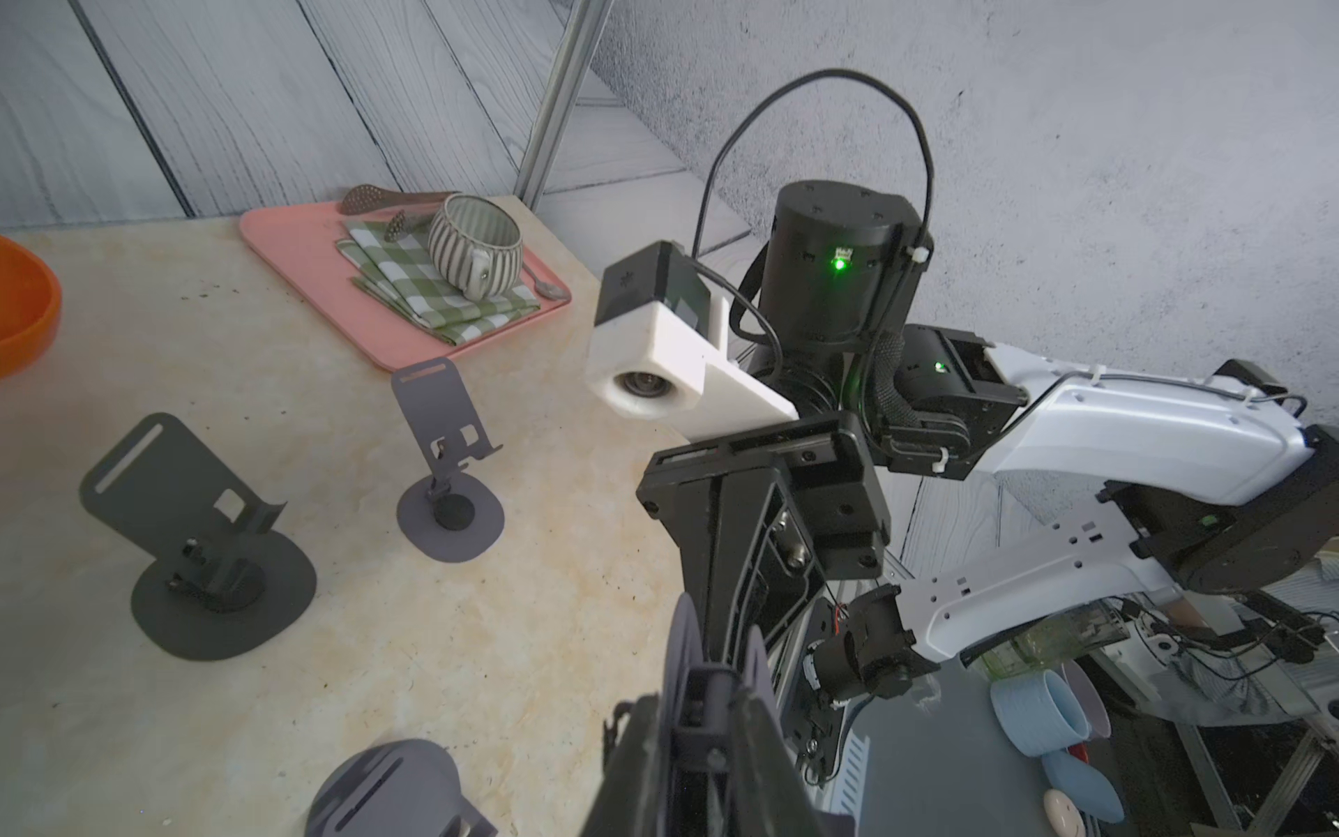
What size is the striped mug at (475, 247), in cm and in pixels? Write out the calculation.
Real span ≈ 10.7 cm
Opposite edges: (447, 282), (505, 212)
Apparent span = √((505 − 447)² + (282 − 212)²) = 91 px
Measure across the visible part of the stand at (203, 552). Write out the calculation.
Real span ≈ 14.9 cm
Opposite edges: (141, 421), (250, 649)
Apparent span = √((250 − 141)² + (649 − 421)²) = 253 px
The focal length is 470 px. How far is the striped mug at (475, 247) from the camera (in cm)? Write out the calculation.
Depth = focal length × real span ÷ apparent span = 470 × 10.7 ÷ 91 = 55.3 cm
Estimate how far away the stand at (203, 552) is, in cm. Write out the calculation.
Depth = focal length × real span ÷ apparent span = 470 × 14.9 ÷ 253 = 27.7 cm
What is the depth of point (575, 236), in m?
0.80
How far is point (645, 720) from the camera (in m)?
0.07
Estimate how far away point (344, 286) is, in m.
0.48
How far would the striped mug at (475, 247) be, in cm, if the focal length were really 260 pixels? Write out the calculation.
Depth = focal length × real span ÷ apparent span = 260 × 10.7 ÷ 91 = 30.6 cm
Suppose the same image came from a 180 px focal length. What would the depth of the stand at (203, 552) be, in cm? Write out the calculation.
Depth = focal length × real span ÷ apparent span = 180 × 14.9 ÷ 253 = 10.6 cm
